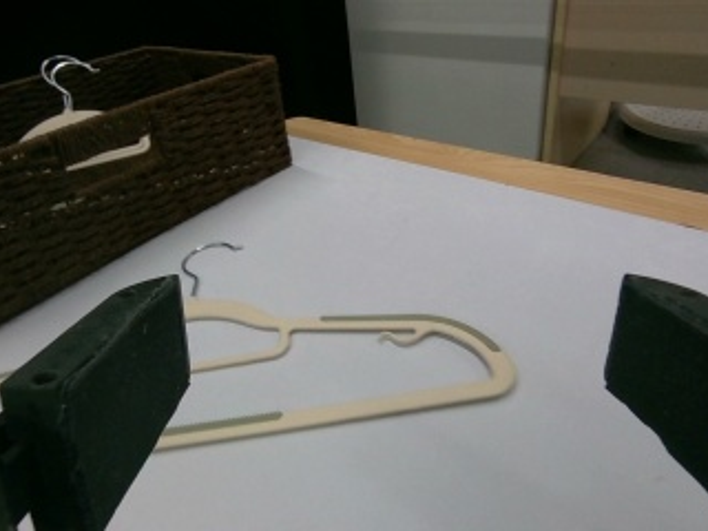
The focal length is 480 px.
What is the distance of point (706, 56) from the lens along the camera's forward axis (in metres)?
1.12

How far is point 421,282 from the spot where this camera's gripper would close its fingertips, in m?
0.24

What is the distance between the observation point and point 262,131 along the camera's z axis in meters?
0.50

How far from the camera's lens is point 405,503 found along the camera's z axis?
0.23 m

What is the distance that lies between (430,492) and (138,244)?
34.5 centimetres

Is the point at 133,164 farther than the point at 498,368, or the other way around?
the point at 133,164

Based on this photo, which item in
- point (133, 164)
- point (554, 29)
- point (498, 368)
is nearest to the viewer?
point (498, 368)

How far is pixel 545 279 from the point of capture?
0.34 metres

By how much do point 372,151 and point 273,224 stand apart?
0.666 ft

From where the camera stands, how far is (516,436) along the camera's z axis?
24.5 cm

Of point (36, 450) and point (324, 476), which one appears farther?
point (324, 476)

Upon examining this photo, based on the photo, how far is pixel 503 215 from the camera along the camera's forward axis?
409 mm

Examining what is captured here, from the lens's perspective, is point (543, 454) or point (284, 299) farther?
point (284, 299)

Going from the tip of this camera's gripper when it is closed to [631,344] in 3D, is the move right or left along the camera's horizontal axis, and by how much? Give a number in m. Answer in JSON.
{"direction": "right", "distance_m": 0.044}

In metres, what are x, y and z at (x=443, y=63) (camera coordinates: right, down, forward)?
(0.282, -0.636, 1.504)

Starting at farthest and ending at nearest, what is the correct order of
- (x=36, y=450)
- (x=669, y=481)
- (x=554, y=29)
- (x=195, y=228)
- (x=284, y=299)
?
1. (x=554, y=29)
2. (x=195, y=228)
3. (x=284, y=299)
4. (x=669, y=481)
5. (x=36, y=450)

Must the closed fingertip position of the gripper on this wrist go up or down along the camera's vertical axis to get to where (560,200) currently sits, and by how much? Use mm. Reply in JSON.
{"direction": "up", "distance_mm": 65}

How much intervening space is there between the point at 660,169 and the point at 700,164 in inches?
4.75

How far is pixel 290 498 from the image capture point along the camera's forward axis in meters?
0.23

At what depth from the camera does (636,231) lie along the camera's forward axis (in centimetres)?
36.7

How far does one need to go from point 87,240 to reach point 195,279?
0.10 metres

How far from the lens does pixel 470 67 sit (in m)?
1.47

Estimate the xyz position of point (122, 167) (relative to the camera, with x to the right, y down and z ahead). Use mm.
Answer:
(-197, -84, 407)

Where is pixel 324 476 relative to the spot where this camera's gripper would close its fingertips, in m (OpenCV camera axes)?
(-0.024, 0.098, 0.129)

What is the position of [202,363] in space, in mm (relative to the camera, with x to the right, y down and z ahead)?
(-100, 65, 315)

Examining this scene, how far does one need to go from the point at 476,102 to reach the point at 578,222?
1250 mm

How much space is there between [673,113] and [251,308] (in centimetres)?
184.3
